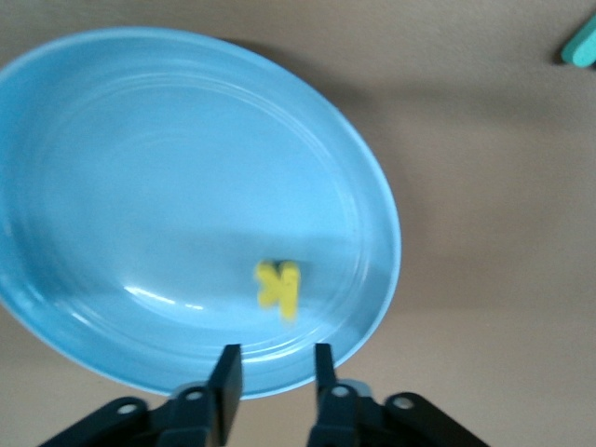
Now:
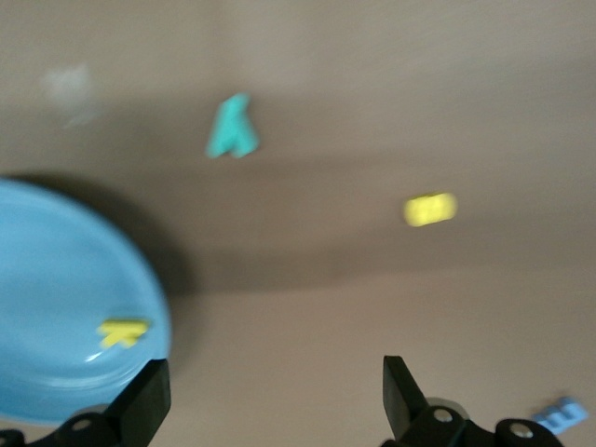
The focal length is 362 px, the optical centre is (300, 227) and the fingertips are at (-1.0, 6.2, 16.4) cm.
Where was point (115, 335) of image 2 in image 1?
[272, 291]
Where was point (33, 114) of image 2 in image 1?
out of view
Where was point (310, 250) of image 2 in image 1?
out of view
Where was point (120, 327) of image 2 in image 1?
[277, 280]
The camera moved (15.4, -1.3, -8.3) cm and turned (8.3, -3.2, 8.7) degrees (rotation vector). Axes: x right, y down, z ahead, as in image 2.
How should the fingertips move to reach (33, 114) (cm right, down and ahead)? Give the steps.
In image 1: out of view, so can't triangulate
Depth by eye ≈ 21.7 cm
Right of the camera ≈ -16.2 cm
Down from the camera ≈ -6.9 cm
Offset = (right, down, depth) − fingertips = (-16.2, -6.9, 21.7) − (-1.0, 6.2, 16.4) = (-15.2, -13.1, 5.3) cm
Between the fingers? no
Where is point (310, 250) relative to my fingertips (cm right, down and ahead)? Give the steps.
In image 1: out of view, so can't triangulate
Depth by eye ≈ 25.0 cm
Right of the camera = (x − centre x) × depth / focal length = (310 − 300) × 25.0 / 362 = 0.7 cm
Down from the camera = (y − centre y) × depth / focal length = (250 − 227) × 25.0 / 362 = 1.6 cm
Offset = (right, down, depth) − fingertips = (0.7, 1.6, 25.0) − (-1.0, 6.2, 16.4) = (1.7, -4.6, 8.6) cm
Between the fingers? no
